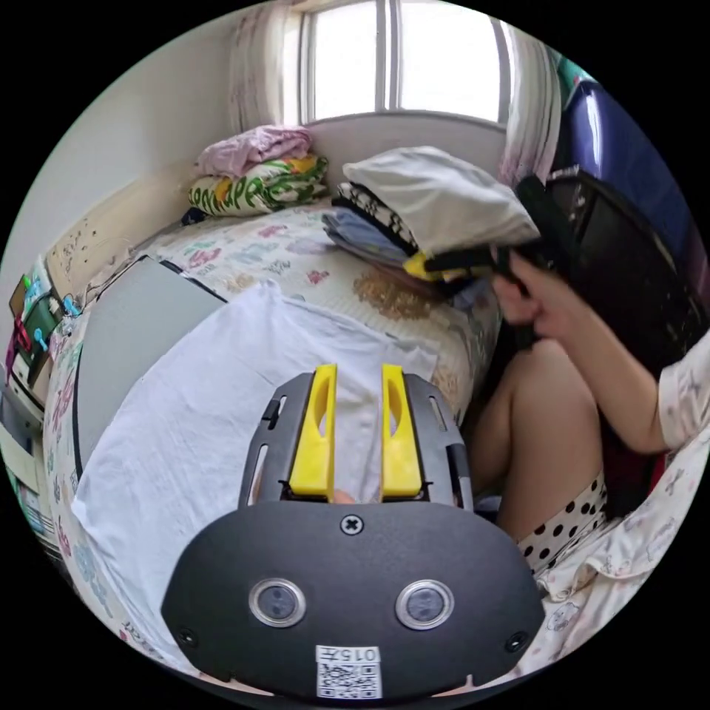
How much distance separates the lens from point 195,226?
165.6 centimetres

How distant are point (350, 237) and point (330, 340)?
1.761ft

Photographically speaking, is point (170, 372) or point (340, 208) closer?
point (170, 372)

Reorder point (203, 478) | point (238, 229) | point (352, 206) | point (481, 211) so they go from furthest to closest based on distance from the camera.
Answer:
point (238, 229) → point (352, 206) → point (481, 211) → point (203, 478)

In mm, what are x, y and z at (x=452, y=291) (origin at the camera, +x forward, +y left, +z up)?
(601, -305, 229)

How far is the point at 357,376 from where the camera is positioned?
0.487 meters

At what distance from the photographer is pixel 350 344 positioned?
1.817 ft

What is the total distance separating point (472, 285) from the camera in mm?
601

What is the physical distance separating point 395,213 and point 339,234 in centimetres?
35.0

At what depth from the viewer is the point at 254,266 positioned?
0.840 metres

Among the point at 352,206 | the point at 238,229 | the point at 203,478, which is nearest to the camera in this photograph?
the point at 203,478

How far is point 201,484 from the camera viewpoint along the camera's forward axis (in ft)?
1.008

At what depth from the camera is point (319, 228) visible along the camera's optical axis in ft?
3.748

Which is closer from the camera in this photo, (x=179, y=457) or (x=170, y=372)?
(x=179, y=457)

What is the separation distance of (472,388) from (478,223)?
0.512m

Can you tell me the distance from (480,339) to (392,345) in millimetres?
361

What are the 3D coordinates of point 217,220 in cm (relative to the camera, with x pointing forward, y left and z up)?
(164.9, 153.2, 156.2)

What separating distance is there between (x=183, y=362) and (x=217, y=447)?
0.989 feet

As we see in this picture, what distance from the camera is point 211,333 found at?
1.764 ft

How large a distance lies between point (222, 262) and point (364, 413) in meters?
1.093

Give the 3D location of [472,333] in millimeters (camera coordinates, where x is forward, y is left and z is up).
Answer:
(647, -396, 103)

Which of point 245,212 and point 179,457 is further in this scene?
point 245,212

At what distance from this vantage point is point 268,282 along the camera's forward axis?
0.696 meters
